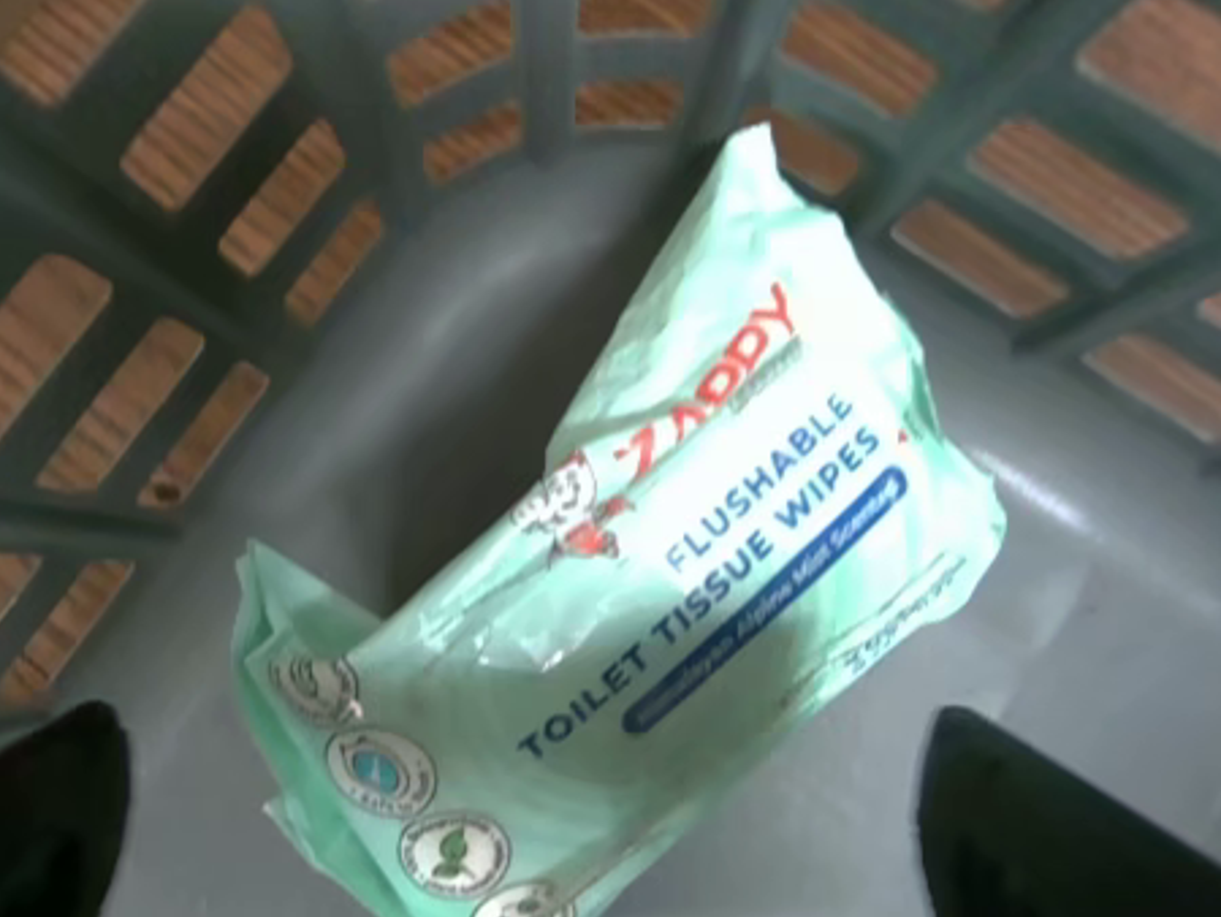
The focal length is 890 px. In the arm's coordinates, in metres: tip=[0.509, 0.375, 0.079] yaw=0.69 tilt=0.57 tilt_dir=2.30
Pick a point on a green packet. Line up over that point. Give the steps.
Green packet: at (506, 733)
Spot straight below the gripper: (507, 728)
Error right in the image ≈ 0.000 m
Error up in the image ≈ -0.001 m
Image right, in the arm's axes = (cos(yaw), sin(yaw)) = (cos(0.69), sin(0.69)) = (0.771, 0.637)
Image up, in the arm's axes = (-sin(yaw), cos(yaw)) = (-0.637, 0.771)
Move = error right × image right + error up × image up = 0.000 × (0.771, 0.637) + (-0.001) × (-0.637, 0.771) = (0.001, -0.001) m
Goal = tip + move = (0.509, 0.375) + (0.001, -0.001) = (0.510, 0.374) m
Distance to move = √(0.001² + (-0.001)²) = 0.001 m
Already lined up (within 0.02 m)? 0.001 < 0.02, so yes
